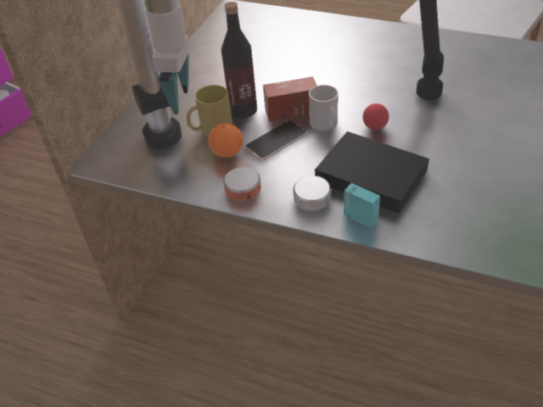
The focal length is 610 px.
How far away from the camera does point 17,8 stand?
1233 millimetres

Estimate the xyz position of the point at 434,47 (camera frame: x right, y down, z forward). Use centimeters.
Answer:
(41.0, -39.0, 151.6)

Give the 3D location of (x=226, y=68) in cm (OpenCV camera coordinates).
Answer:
(-11.0, -33.6, 151.2)

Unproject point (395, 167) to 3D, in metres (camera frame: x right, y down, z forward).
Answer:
(0.283, -0.082, 1.377)

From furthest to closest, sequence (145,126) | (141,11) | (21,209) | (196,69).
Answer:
1. (21,209)
2. (196,69)
3. (145,126)
4. (141,11)

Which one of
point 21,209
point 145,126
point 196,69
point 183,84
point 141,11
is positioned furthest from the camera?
point 21,209

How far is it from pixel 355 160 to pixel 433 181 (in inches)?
7.25

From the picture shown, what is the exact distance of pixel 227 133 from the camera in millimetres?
1448

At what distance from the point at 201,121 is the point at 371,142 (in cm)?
42.8

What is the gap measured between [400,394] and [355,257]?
1.660ft

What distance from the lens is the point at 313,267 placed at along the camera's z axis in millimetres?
2021

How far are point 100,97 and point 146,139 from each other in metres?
0.16

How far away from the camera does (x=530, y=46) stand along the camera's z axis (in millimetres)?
1767

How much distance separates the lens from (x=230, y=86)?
1.55 metres

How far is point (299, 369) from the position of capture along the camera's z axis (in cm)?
176.0

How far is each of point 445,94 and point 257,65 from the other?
1.787 feet

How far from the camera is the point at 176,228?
2.13 meters

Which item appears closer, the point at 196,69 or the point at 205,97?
the point at 205,97

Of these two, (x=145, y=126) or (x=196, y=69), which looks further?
(x=196, y=69)

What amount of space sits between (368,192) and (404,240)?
0.12m

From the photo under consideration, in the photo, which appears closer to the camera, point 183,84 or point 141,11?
point 183,84

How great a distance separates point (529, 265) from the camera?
1206mm

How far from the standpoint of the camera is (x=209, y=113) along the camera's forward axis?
150.0cm
